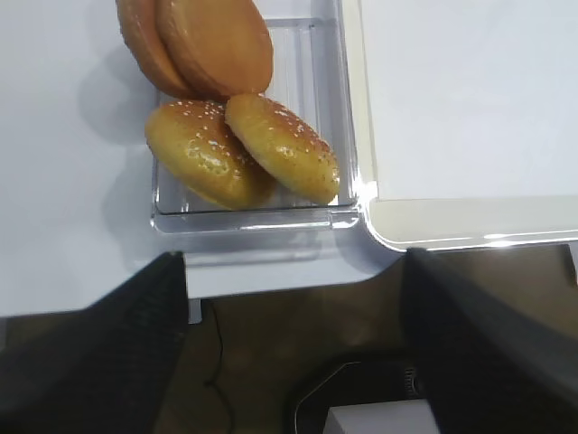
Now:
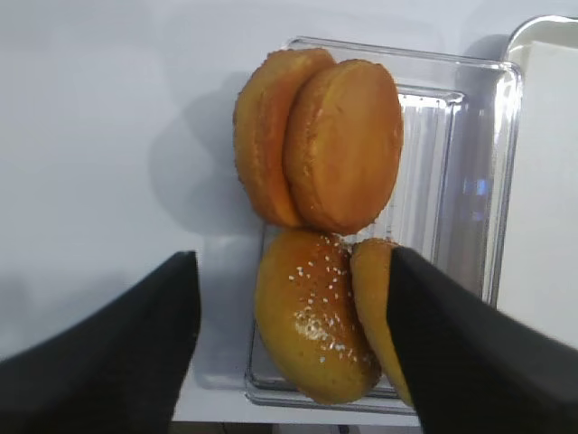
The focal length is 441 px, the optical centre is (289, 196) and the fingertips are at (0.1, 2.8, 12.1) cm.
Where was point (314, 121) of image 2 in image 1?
out of view
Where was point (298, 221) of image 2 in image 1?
[182, 84]
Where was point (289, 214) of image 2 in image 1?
[171, 73]
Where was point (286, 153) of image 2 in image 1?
[157, 16]
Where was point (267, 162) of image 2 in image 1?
[140, 19]
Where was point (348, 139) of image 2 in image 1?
[208, 13]
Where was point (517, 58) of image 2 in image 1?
out of view
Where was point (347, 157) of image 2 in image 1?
[210, 27]
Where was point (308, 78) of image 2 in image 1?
out of view
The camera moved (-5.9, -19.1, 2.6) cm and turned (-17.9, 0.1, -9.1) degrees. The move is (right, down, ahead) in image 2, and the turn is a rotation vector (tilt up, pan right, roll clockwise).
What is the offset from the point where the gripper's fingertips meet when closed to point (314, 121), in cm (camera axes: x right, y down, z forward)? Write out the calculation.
Same point in image 1: out of view, so can't triangulate
Estimated depth ≈ 20.8 cm
Right of the camera = (x - centre x) · depth / focal length = (314 - 289) · 20.8 / 441 = 1.2 cm
Down from the camera = (y - centre y) · depth / focal length = (121 - 196) · 20.8 / 441 = -3.5 cm
From the fingertips = (right, down, depth) - fingertips = (1.2, -3.5, 20.8) - (0.1, 2.8, 12.1) = (1.1, -6.3, 8.7) cm
Between the fingers? no
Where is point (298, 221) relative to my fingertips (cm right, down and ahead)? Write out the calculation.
Same point in image 1: (182, 84)
Lens distortion: small
Corrected for the turn = (182, 84) rotated by (17.9, -0.1, 9.1) degrees = (199, -100)
Parallax in y = -100 - 221 = -321 px
Pixels from centre = -100 - 196 = -296 px
Depth = (focal length · move down - pixels from centre · move ahead) / parallax = (441 · (-19.1) - (-296) · 2.6) / (-321) = (-8423.1 - (-769.6)) / (-321) = -7653.5 / (-321) = 23.8 cm
Right of the camera = (x - centre x) · depth / focal length = (298 - 289) · 23.8 / 441 = 0.5 cm
Down from the camera = (y - centre y) · depth / focal length = (221 - 196) · 23.8 / 441 = 1.3 cm
From the fingertips = (right, down, depth) - fingertips = (0.5, 1.3, 23.8) - (0.1, 2.8, 12.1) = (0.4, -1.5, 11.7) cm
Between the fingers? no
